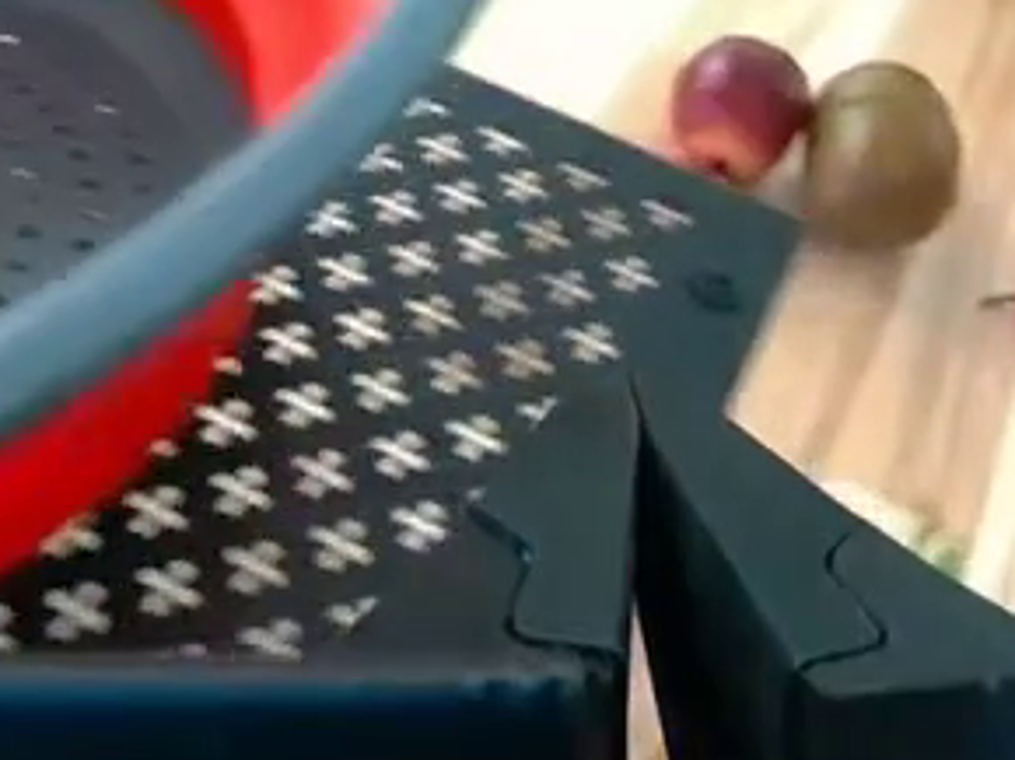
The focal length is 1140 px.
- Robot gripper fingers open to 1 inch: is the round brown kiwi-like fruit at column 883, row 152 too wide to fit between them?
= yep
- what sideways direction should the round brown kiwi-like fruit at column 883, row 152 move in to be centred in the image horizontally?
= left
